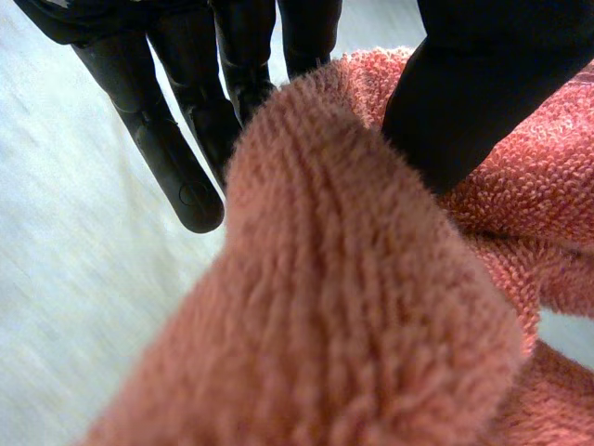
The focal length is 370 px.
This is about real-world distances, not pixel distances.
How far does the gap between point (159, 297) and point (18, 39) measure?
502 millimetres

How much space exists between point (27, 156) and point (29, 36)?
242 mm

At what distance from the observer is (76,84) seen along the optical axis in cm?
62.9

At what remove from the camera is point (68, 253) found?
518 millimetres

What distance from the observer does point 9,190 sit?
1.689ft

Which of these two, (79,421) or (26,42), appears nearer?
(79,421)

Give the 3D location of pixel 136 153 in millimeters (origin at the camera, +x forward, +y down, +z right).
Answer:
(631, -126, -280)

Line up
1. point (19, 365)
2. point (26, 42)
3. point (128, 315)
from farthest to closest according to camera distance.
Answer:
point (26, 42)
point (128, 315)
point (19, 365)

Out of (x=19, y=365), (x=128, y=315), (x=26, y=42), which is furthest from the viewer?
(x=26, y=42)

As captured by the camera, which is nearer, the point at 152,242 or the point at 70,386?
the point at 70,386

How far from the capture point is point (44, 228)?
0.516m

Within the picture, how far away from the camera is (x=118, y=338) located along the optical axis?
0.504 m

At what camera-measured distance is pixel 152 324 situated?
532 millimetres

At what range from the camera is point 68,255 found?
1.693 ft

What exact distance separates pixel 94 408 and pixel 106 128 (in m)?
0.437

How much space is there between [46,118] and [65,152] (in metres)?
0.068

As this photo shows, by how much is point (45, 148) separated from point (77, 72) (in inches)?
6.82

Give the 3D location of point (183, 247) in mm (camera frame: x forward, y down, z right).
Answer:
(602, 36, -189)

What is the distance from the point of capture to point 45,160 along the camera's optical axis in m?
0.554

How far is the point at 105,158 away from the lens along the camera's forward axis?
0.600 m

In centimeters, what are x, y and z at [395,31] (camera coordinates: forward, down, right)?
(116.0, -62.5, 31.4)

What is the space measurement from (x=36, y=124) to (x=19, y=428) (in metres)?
0.431

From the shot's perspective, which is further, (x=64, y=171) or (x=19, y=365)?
(x=64, y=171)
